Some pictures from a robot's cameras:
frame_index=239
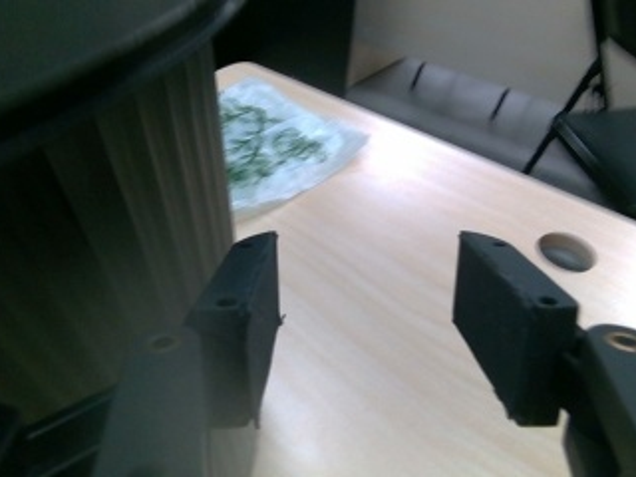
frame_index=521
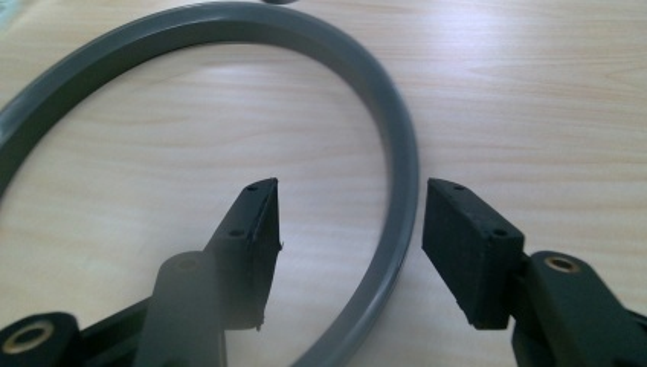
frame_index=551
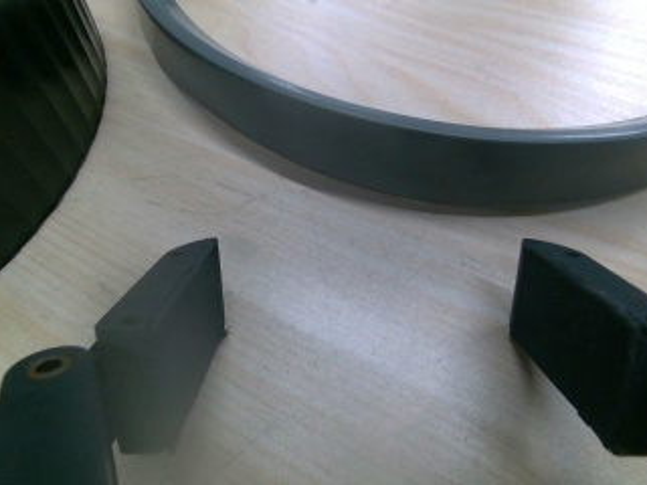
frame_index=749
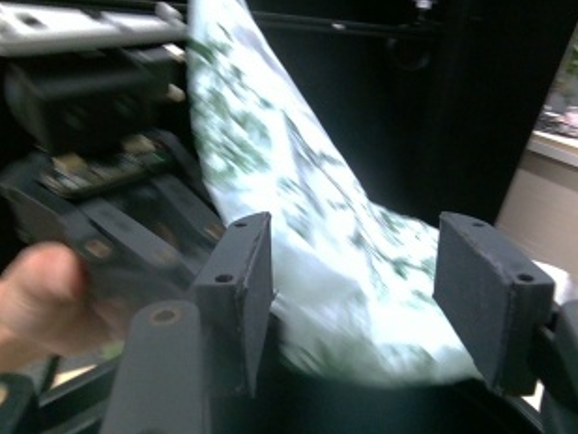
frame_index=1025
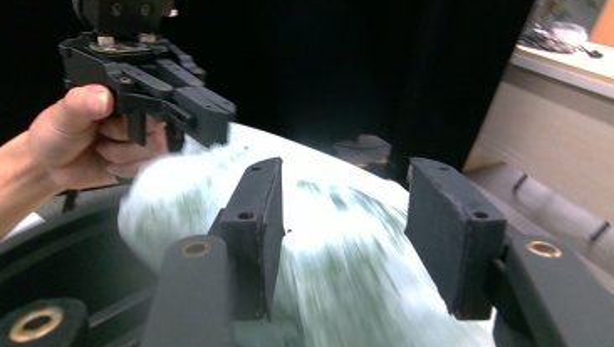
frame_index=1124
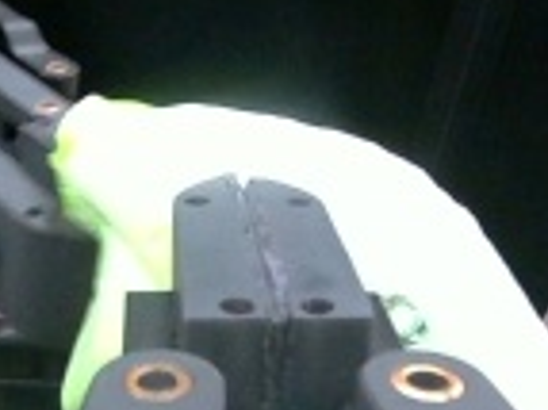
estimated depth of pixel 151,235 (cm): 12.9
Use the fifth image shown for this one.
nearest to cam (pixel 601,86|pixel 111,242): pixel 111,242
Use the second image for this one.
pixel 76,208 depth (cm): 18.5
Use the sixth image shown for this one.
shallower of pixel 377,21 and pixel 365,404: pixel 365,404
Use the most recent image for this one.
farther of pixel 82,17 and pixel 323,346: pixel 82,17
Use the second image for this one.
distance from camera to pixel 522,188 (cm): 16.2
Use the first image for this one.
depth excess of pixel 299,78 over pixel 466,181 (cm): 124.7
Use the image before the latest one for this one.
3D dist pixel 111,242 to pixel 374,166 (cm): 182.1
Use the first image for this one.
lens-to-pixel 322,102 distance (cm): 59.3
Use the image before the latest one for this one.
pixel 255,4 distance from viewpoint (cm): 127.4
